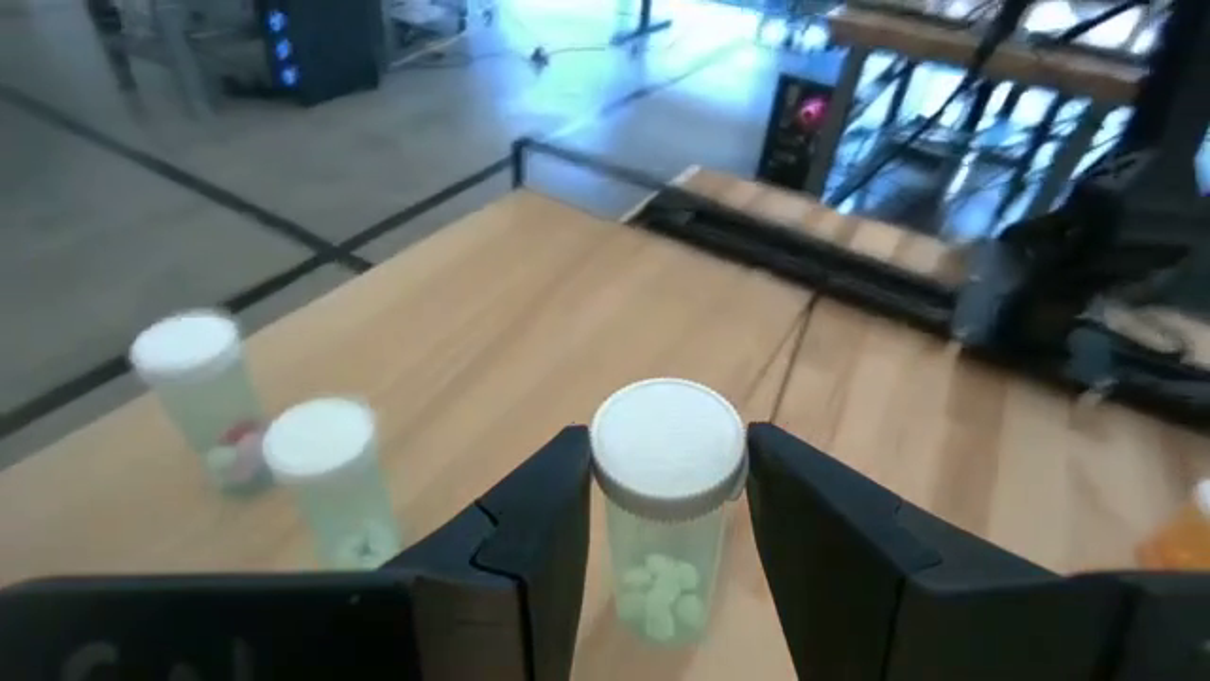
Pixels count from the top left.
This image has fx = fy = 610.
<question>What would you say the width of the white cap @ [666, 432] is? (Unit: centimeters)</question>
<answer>2.4 cm</answer>
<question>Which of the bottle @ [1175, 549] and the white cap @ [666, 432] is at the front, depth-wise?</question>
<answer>the white cap</answer>
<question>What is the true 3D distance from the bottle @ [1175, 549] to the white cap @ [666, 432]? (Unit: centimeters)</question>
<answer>44.1 cm</answer>
